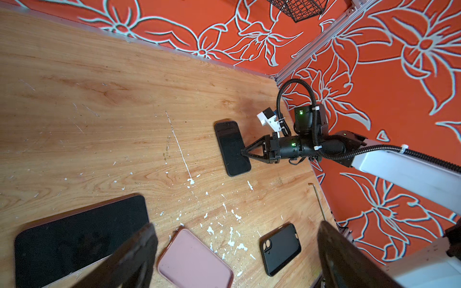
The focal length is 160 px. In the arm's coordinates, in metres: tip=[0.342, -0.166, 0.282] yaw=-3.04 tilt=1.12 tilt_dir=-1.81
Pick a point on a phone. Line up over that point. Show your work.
Phone: at (237, 164)
Going straight down, the gripper lands at: (145, 240)
Error right in the picture ≈ 0.192 m
Error up in the picture ≈ 0.173 m
Picture right, in the arm's axes = (cos(yaw), sin(yaw)) = (cos(-3.04), sin(-3.04)) = (-0.995, -0.101)
Picture up, in the arm's axes = (-sin(yaw), cos(yaw)) = (0.101, -0.995)
Move = error right × picture right + error up × picture up = 0.192 × (-0.995, -0.101) + 0.173 × (0.101, -0.995) = (-0.174, -0.192) m
Goal = tip + move = (0.342, -0.166) + (-0.174, -0.192) = (0.168, -0.358) m
Length of the move = √((-0.174)² + (-0.192)²) = 0.259 m
Lined up to begin with (within 0.02 m)? 0.259 ≥ 0.02, so no
